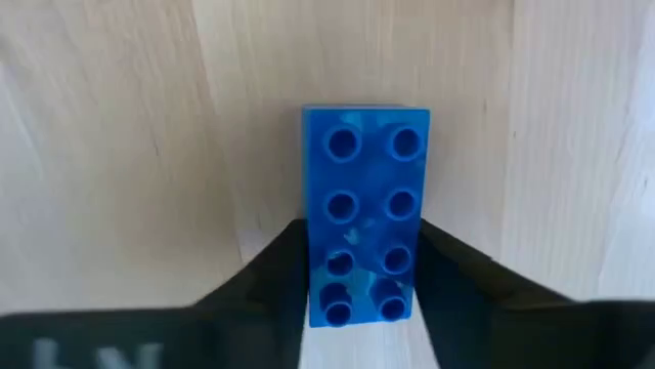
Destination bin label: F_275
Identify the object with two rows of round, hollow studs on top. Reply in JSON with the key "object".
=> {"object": "blue toy building brick"}
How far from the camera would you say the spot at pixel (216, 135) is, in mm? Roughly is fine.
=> About 96 mm.
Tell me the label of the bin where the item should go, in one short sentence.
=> The item should go in the bin labelled F_275.
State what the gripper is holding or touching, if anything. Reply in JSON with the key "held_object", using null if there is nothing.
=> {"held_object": "blue toy building brick"}
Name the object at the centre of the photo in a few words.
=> A blue toy building brick
